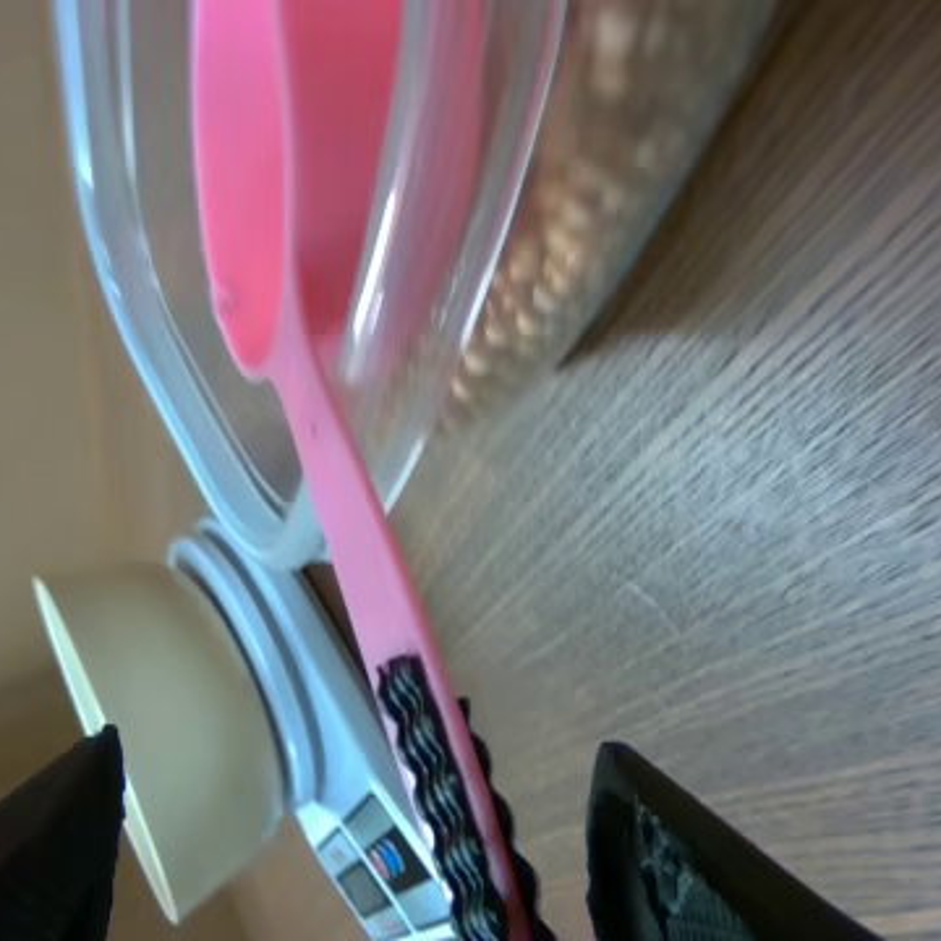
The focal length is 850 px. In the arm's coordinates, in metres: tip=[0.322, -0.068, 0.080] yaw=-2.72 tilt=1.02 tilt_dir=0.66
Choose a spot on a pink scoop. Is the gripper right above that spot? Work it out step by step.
Pink scoop: pixel (294, 61)
Spot straight below the gripper: (414, 748)
Offset right in the image ≈ -0.053 m
Offset up in the image ≈ 0.063 m
Image right, in the arm's axes = (cos(yaw), sin(yaw)) = (cos(-2.72), sin(-2.72)) = (-0.912, -0.409)
Image up, in the arm's axes = (-sin(yaw), cos(yaw)) = (0.409, -0.912)
Move = offset right × image right + offset up × image up = -0.053 × (-0.912, -0.409) + 0.063 × (0.409, -0.912) = (0.074, -0.036) m
Target = tip + move = (0.322, -0.068) + (0.074, -0.036) = (0.396, -0.104) m
Distance to move = √(0.074² + (-0.036)²) = 0.082 m
Lined up (within 0.02 m)? 0.082 ≥ 0.02, so no
